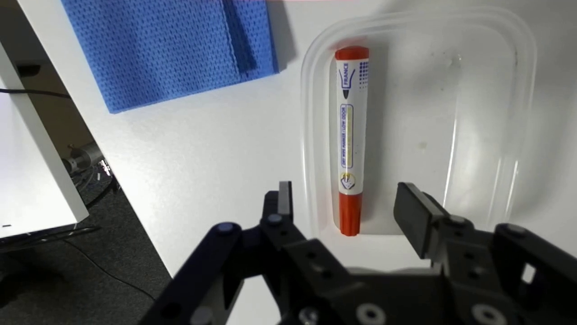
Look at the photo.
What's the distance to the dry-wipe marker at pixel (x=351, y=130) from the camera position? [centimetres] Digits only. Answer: 21.7
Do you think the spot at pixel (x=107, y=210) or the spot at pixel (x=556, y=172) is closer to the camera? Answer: spot at pixel (x=556, y=172)
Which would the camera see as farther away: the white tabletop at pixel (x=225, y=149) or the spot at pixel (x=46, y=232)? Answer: spot at pixel (x=46, y=232)
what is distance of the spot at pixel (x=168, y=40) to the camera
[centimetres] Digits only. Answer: 22.2
